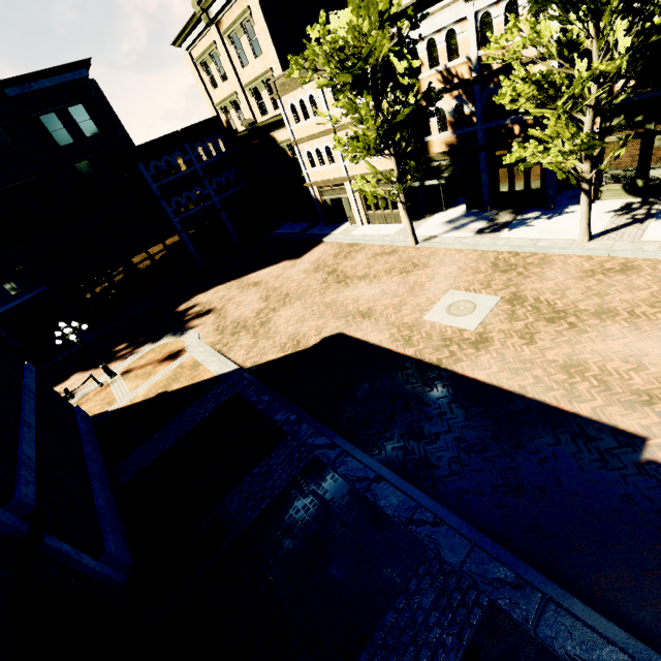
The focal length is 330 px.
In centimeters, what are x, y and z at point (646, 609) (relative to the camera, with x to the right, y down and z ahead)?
(490, 434, 513)

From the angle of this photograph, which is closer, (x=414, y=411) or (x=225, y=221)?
(x=414, y=411)

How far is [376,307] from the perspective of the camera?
1452 centimetres

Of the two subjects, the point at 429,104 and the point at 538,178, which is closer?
the point at 429,104

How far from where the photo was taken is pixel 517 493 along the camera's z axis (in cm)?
698

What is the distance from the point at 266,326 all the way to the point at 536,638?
1397cm

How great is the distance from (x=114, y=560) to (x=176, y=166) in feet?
89.0

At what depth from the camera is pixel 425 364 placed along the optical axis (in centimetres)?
1084

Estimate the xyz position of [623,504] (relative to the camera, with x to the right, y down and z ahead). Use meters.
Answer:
(5.52, 3.28, 6.23)

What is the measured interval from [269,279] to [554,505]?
18490 millimetres

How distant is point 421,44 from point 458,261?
1027 centimetres

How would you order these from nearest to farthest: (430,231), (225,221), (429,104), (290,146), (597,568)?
(597,568), (429,104), (430,231), (290,146), (225,221)

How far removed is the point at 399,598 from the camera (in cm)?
616

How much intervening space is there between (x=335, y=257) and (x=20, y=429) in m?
16.2

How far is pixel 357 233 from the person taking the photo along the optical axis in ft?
72.5

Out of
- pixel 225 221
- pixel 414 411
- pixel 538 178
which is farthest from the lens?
pixel 225 221

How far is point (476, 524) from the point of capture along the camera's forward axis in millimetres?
6801

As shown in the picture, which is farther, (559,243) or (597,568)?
(559,243)

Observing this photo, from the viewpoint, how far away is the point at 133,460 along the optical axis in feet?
38.8

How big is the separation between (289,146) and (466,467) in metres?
24.6

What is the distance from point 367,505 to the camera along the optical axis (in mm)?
7742

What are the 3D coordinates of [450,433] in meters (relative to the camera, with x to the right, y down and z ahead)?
(3.13, 2.67, 8.59)

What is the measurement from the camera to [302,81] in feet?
43.4
